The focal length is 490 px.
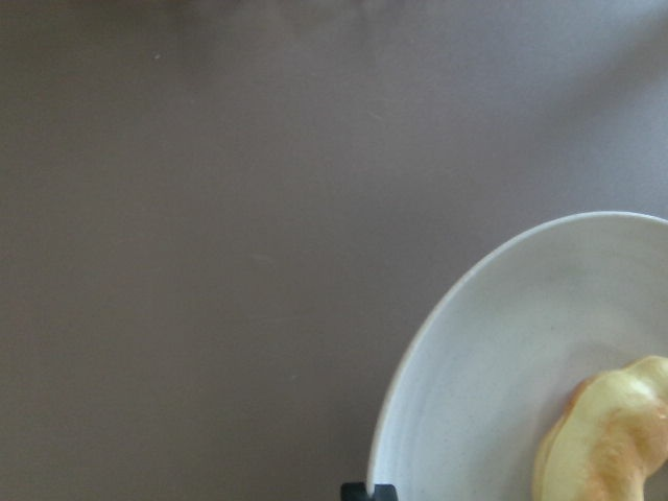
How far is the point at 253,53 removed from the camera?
0.697 feet

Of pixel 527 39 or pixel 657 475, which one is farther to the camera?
pixel 527 39

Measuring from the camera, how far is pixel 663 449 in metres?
0.176

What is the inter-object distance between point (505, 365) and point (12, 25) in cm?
23.5

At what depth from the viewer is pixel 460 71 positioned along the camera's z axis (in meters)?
0.244

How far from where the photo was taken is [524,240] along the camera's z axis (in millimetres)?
187

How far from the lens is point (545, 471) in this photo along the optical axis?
18.3cm

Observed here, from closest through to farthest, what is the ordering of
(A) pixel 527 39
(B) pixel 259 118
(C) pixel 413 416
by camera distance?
(C) pixel 413 416 → (B) pixel 259 118 → (A) pixel 527 39

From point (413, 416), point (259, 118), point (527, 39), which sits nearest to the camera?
point (413, 416)

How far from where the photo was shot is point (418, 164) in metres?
0.227

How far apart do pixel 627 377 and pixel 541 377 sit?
3.3 centimetres

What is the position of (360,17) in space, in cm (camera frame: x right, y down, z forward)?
(1.2, -11.3, 23.2)

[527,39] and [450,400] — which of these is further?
[527,39]

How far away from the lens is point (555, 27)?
0.886ft

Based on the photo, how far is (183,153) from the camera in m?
0.196

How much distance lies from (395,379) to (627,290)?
0.108 metres

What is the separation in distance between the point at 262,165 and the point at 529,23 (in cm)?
17.3

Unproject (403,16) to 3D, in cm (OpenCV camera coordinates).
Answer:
(3.4, -11.7, 24.0)

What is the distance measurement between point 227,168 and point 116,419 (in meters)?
0.103

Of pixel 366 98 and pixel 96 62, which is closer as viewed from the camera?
pixel 96 62

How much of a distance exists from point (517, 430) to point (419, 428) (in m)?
0.042

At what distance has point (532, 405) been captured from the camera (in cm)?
19.5

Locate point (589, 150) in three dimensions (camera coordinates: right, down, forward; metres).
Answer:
(0.137, -0.055, 0.261)
